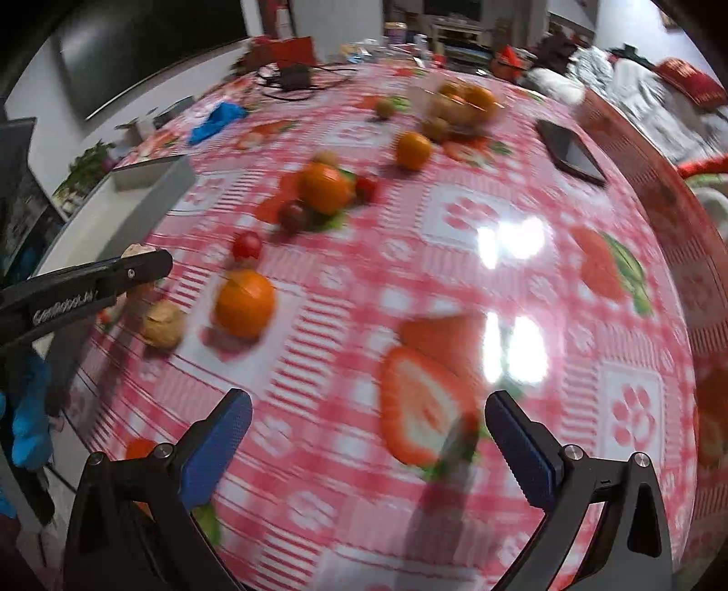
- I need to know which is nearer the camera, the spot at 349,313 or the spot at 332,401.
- For the spot at 349,313 versus the spot at 332,401, closer to the camera is the spot at 332,401.
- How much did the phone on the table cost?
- The photo can't show that.
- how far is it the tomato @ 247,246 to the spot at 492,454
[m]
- Between the tomato @ 247,246 and the spot at 492,454, the distance is 0.177 m.
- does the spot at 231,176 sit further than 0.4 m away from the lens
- Nope
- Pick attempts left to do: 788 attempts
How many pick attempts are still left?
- 788 attempts.
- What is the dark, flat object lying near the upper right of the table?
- It looks like a smartphone.
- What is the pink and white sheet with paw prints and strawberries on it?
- A tablecloth.
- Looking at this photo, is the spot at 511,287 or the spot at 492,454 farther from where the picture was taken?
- For the spot at 511,287 versus the spot at 492,454, the deeper object is the spot at 511,287.
